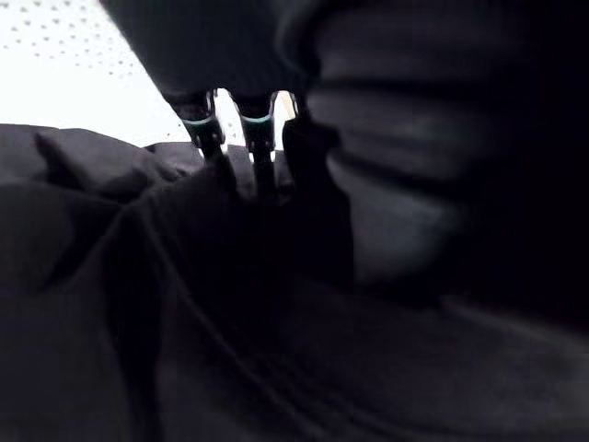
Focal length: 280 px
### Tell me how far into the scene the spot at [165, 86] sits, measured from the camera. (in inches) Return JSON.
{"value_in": 2.5}

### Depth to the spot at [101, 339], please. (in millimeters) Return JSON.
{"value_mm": 71}

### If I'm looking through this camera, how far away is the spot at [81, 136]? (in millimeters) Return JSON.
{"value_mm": 112}

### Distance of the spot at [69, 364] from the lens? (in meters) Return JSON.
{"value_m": 0.065}

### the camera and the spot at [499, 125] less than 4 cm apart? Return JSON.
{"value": false}

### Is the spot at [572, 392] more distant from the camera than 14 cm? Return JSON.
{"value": false}

